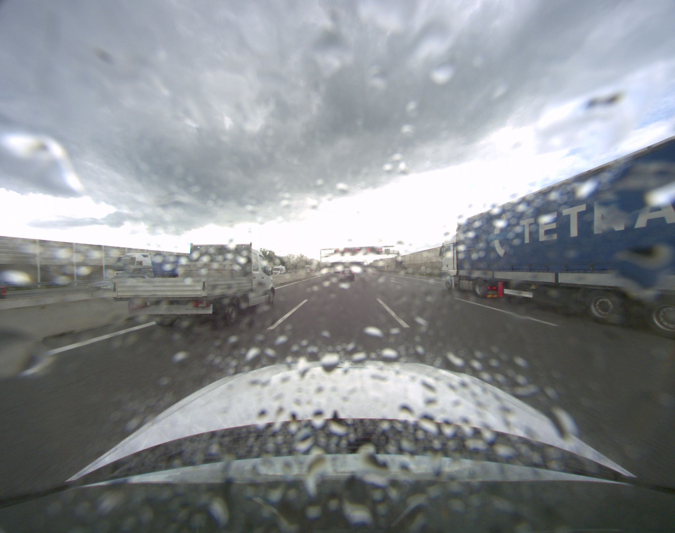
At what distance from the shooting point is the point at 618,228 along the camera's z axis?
6026mm

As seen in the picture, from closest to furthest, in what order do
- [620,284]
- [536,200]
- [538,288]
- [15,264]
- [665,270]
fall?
[665,270] < [620,284] < [536,200] < [538,288] < [15,264]

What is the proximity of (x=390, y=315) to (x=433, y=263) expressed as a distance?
171 feet

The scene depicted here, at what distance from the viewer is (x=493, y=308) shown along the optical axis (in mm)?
9122

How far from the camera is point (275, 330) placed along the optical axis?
626 centimetres

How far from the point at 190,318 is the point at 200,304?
1.34 feet

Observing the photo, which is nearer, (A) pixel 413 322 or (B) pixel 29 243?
(A) pixel 413 322

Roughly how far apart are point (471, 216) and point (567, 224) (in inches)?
222

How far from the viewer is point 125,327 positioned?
4058 mm

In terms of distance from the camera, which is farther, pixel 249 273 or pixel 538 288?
pixel 538 288

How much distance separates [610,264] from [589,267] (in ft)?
1.71

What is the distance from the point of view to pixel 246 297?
7813mm

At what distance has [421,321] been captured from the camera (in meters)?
7.04

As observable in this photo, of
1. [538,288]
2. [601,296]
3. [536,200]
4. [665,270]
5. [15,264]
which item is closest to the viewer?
[665,270]

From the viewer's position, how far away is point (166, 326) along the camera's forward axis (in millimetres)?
4538

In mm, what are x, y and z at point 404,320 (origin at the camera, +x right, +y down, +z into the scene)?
(1757, 1558, 7163)

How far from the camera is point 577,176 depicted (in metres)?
7.04

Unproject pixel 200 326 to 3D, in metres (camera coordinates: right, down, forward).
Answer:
(-3.02, 1.29, 5.38)

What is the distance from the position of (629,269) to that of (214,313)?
998 cm

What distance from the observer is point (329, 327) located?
6.45 m

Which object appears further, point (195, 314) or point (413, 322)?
point (413, 322)

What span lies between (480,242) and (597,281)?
19.2ft

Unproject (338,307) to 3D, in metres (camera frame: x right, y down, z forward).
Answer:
(-0.13, 1.61, 9.61)
